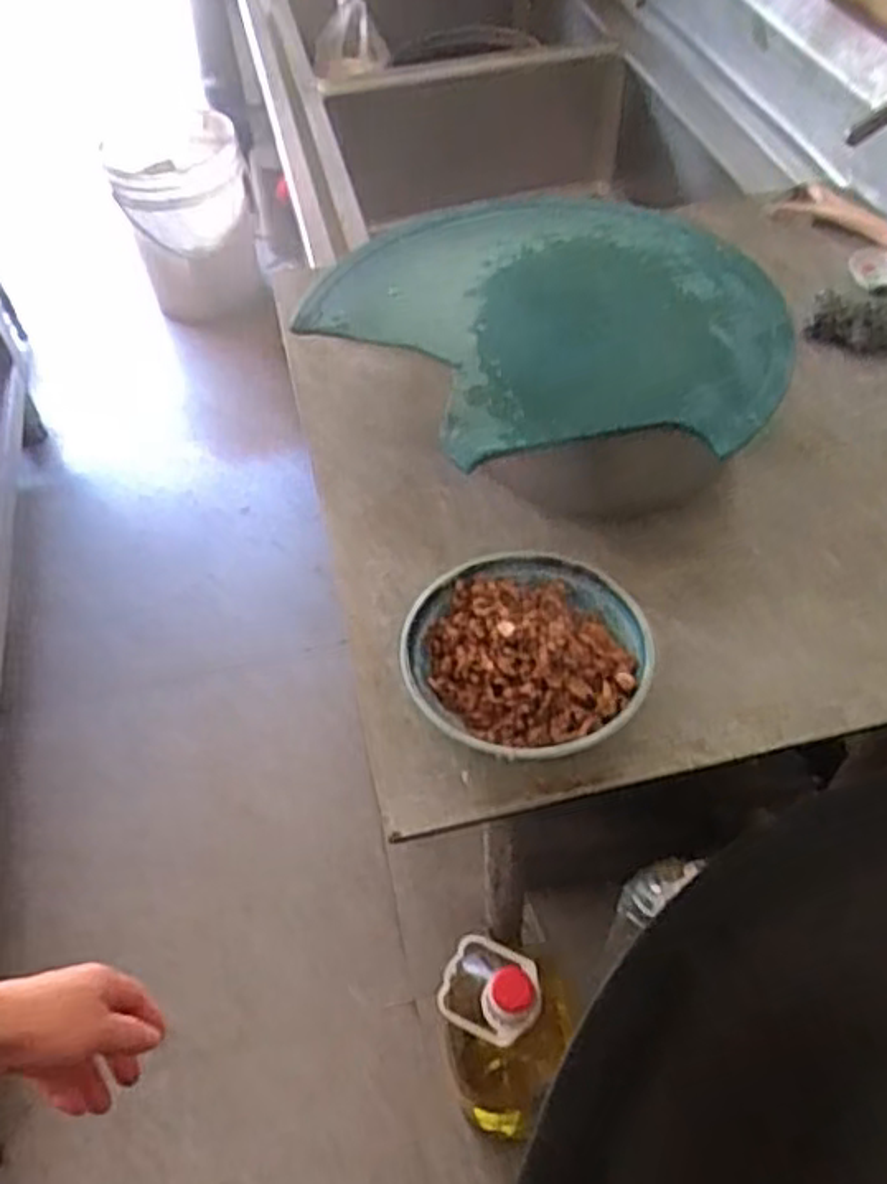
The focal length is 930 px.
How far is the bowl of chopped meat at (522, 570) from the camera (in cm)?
57.3
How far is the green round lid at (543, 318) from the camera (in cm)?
64.1
